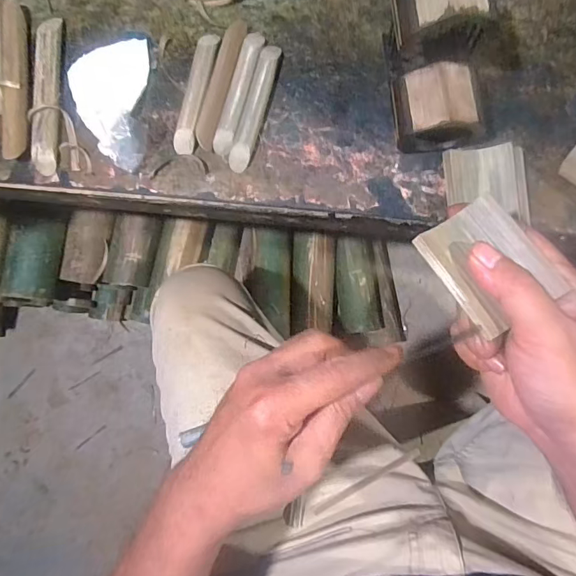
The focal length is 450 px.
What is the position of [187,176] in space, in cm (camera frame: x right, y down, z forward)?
(-9.2, -10.5, 41.2)

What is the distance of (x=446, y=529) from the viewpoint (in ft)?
1.23

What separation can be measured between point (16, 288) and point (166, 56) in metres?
0.51

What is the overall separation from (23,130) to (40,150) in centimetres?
2.8

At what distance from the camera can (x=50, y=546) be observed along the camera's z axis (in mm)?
1005

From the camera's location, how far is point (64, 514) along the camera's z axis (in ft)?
3.32

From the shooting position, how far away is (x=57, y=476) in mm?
1006

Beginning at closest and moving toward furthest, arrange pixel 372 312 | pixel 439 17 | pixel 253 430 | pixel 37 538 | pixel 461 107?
pixel 253 430 < pixel 439 17 < pixel 461 107 < pixel 372 312 < pixel 37 538

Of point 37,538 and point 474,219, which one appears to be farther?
point 37,538

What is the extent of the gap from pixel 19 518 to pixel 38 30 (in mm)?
956

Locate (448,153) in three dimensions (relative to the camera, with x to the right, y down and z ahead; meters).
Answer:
(0.137, -0.115, 0.369)

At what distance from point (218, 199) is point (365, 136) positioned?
0.14m

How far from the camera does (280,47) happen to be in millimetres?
406

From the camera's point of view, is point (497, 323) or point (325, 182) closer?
point (497, 323)

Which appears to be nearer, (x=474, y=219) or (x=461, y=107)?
(x=474, y=219)

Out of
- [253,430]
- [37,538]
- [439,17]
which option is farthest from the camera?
[37,538]

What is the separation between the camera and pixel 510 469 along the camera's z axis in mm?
440

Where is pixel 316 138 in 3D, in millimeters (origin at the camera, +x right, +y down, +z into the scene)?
(27, -138, 402)

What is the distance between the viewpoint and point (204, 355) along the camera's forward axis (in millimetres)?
480

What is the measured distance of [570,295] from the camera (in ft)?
0.80

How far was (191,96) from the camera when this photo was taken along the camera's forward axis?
1.316 ft

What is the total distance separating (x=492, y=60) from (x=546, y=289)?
0.25m

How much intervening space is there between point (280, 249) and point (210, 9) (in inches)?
16.46
